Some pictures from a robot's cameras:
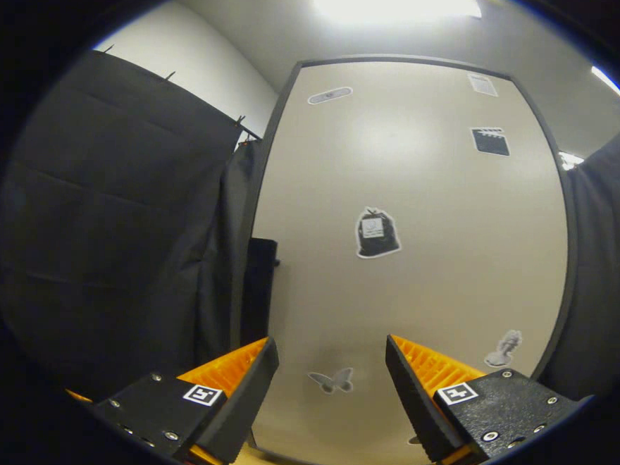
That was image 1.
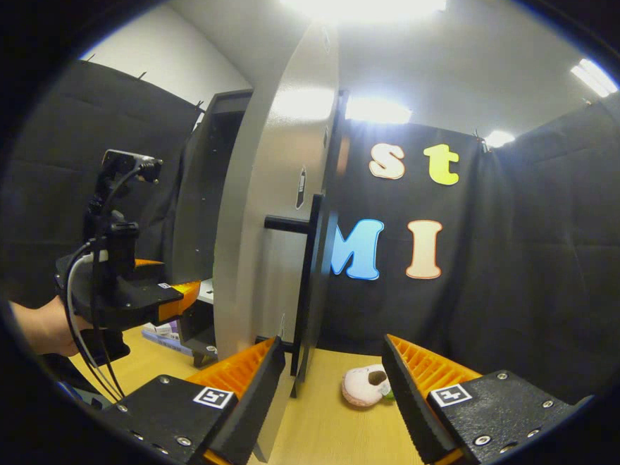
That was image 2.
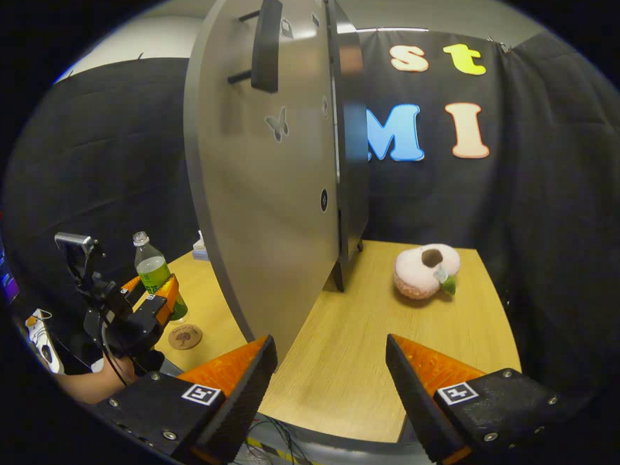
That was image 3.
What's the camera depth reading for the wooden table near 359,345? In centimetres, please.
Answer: 37.5
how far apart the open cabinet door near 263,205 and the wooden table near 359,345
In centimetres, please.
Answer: 34.8
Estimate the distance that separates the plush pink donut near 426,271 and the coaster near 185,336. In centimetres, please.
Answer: 58.8
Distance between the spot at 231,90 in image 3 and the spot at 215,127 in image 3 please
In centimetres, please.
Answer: 4.5
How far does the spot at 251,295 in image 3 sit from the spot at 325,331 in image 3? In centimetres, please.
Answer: 29.2
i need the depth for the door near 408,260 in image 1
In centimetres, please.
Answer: 20.2
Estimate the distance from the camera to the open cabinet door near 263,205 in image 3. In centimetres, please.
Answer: 21.4
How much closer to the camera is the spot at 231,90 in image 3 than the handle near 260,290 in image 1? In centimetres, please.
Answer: 6.2
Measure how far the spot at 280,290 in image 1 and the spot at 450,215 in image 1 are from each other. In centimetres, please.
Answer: 20.3
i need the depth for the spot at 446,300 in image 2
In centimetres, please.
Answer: 83.5
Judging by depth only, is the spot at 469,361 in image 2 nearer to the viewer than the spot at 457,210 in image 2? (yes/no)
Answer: Yes.
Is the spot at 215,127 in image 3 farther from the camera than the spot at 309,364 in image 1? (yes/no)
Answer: No.
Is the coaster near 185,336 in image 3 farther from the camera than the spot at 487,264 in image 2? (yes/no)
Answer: No.
